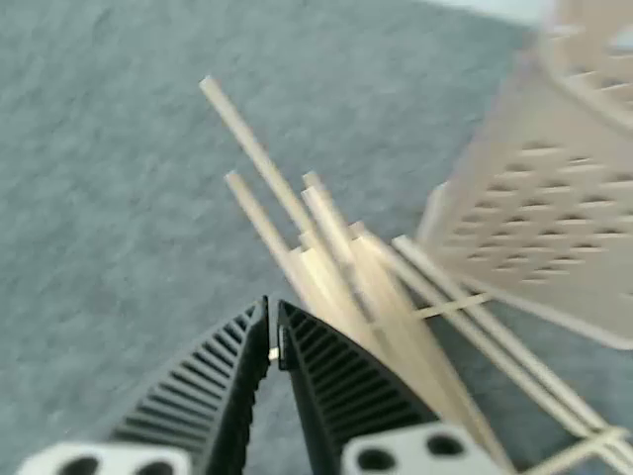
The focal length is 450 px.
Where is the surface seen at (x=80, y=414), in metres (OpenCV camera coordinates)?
(-0.117, 0.087, 0.224)

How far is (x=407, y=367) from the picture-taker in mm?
236

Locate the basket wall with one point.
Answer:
(554, 198)

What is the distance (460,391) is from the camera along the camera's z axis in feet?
0.762

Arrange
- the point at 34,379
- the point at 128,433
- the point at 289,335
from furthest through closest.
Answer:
the point at 34,379 → the point at 289,335 → the point at 128,433

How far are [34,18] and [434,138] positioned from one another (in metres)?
0.303

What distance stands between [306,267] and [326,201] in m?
0.045

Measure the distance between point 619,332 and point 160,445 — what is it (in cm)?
24.9

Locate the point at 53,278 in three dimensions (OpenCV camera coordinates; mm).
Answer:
(-145, 21, 249)

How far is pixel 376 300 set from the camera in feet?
0.813

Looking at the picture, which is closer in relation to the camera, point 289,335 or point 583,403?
point 289,335

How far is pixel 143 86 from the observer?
30.4cm

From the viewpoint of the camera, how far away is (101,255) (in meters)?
0.255

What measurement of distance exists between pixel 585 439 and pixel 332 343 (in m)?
0.195

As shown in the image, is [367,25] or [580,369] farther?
[367,25]

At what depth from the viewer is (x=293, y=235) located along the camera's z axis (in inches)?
10.32

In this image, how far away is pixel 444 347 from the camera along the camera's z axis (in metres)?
0.242

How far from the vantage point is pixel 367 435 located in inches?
3.16
